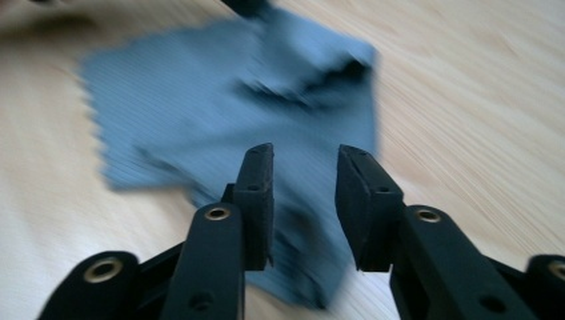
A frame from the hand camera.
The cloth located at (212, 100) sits 17cm from the camera.
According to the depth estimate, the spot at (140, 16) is 22cm from the camera.
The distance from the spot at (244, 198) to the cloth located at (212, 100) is 12cm.
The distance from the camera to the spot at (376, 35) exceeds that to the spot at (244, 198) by 16cm.
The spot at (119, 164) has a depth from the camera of 15cm.
